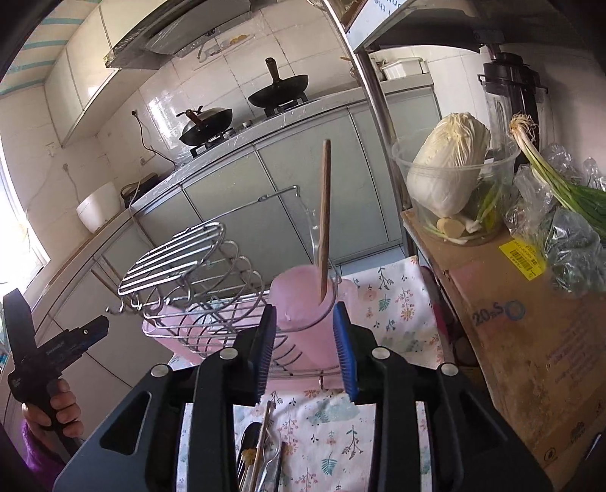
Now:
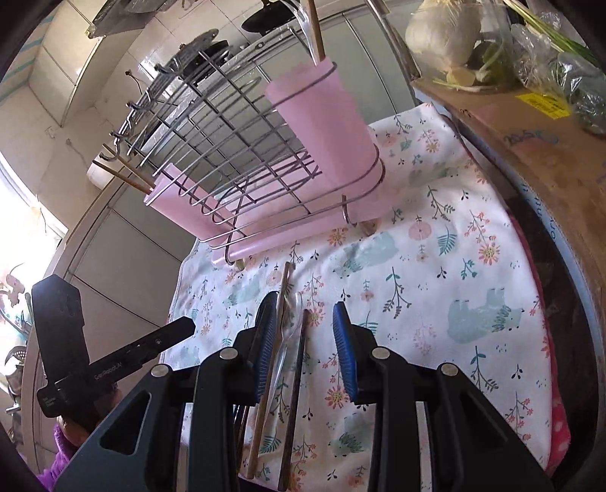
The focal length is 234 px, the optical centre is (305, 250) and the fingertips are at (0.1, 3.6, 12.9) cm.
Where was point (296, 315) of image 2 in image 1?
[275, 444]
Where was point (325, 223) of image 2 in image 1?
[304, 383]
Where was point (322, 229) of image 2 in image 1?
[300, 388]
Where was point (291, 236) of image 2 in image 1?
[274, 386]
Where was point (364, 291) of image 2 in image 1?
[329, 438]
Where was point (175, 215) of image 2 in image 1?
[169, 345]
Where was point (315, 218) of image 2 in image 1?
[296, 378]
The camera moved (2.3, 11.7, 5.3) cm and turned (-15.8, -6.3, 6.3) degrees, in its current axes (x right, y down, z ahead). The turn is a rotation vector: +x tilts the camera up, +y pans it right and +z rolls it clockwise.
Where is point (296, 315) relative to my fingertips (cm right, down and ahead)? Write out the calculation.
In image 1: (275, 444)
Lens distortion: too large to triangulate
Depth by eye ≈ 23.0 cm
Right of the camera ≈ -0.8 cm
Down from the camera ≈ 6.6 cm
Offset = (right, down, depth) − fingertips = (-0.8, 6.6, 23.0) − (0.1, 3.6, 12.9) = (-0.9, 3.0, 10.1) cm
Between the fingers? no
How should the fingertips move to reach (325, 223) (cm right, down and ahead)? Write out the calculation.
In image 1: (304, 383)
Lens distortion: too large to triangulate
Depth by eye ≈ 23.5 cm
Right of the camera = (x − centre x) × depth ÷ focal length = (325 − 305) × 23.5 ÷ 234 = 2.0 cm
Down from the camera = (y − centre y) × depth ÷ focal length = (223 − 250) × 23.5 ÷ 234 = -2.7 cm
Offset = (right, down, depth) − fingertips = (2.0, -2.7, 23.5) − (0.1, 3.6, 12.9) = (1.9, -6.3, 10.6) cm
Between the fingers? no
